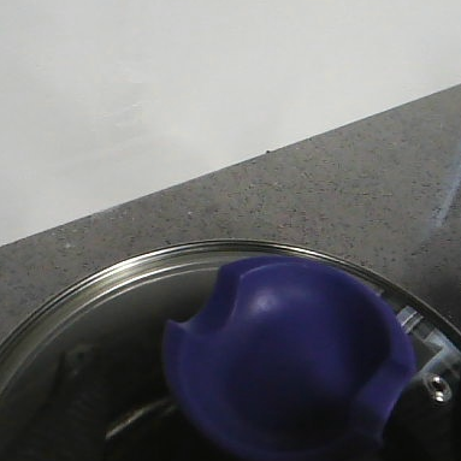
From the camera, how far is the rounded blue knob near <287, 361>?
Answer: 14.5 cm
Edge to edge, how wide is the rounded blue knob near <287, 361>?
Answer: 5.3 cm
